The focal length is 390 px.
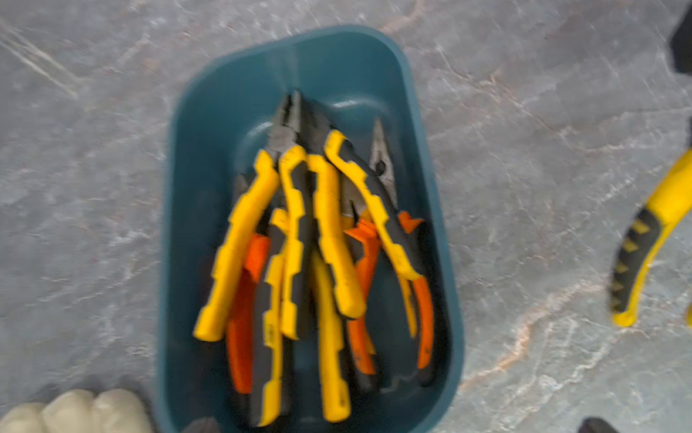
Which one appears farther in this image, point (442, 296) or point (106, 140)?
point (106, 140)

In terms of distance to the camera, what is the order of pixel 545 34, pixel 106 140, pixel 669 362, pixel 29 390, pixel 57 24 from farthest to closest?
pixel 57 24
pixel 106 140
pixel 29 390
pixel 545 34
pixel 669 362

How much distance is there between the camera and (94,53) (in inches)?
16.77

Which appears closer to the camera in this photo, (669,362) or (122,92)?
(669,362)

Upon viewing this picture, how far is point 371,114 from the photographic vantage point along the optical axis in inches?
12.31

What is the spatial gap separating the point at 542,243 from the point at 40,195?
1.376 ft

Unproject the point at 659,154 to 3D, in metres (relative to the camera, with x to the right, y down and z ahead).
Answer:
(0.214, -0.039, 0.247)

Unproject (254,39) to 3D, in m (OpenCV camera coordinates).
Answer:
(-0.081, -0.152, 0.377)

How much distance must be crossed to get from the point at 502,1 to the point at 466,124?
0.114 m

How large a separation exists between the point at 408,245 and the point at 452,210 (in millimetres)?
80

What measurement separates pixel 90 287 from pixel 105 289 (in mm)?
15

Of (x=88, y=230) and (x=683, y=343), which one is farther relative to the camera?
(x=88, y=230)

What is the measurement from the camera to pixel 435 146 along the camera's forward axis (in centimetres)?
29.4

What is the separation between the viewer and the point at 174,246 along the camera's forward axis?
251mm

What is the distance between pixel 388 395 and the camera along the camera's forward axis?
0.247 m

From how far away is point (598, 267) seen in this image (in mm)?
238

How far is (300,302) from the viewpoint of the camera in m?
0.228

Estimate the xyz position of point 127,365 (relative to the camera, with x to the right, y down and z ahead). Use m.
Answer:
(-0.156, 0.101, 0.306)

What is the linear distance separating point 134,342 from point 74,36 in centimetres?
31.6

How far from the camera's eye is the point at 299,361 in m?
0.268

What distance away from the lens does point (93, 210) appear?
1.183 ft

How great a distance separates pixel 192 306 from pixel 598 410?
0.248 meters

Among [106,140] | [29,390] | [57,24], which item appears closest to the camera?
[29,390]
